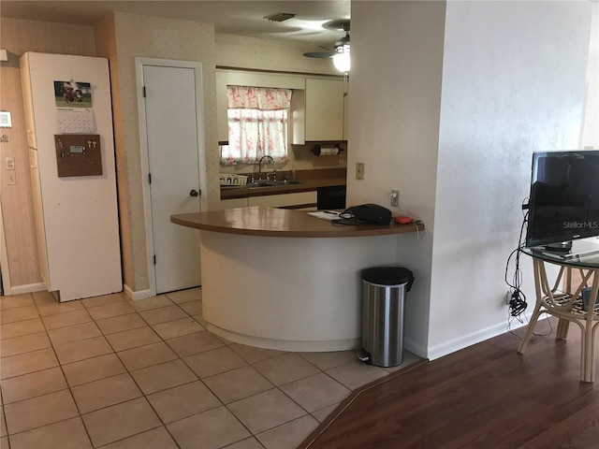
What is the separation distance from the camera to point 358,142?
355 cm

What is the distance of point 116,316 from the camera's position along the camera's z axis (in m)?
3.99

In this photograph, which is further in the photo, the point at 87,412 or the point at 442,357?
the point at 442,357

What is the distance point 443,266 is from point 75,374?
251 cm

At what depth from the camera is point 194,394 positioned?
280 centimetres

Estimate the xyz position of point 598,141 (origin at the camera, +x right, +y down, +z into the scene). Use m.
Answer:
(3.80, -1.05, 6.00)

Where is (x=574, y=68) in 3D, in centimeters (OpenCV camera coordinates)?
(213, -121, 366)

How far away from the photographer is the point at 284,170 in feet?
19.9

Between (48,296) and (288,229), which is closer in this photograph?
(288,229)

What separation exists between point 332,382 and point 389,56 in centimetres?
218

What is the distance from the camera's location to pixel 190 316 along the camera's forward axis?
4000 mm

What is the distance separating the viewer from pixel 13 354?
331 cm

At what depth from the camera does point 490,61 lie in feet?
10.3

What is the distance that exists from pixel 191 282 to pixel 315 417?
97.6 inches

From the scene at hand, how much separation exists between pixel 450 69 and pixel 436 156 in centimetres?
54

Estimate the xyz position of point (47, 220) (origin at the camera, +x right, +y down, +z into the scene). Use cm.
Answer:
(-221, -4, 413)

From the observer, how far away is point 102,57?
4.26 metres

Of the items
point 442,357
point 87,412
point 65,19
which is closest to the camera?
point 87,412

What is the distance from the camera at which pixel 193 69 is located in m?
4.33

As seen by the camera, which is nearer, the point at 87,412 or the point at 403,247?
the point at 87,412

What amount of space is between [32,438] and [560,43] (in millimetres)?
4243

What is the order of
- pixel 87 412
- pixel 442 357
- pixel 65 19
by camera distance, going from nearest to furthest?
pixel 87 412 < pixel 442 357 < pixel 65 19

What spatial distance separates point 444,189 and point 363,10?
1415 millimetres
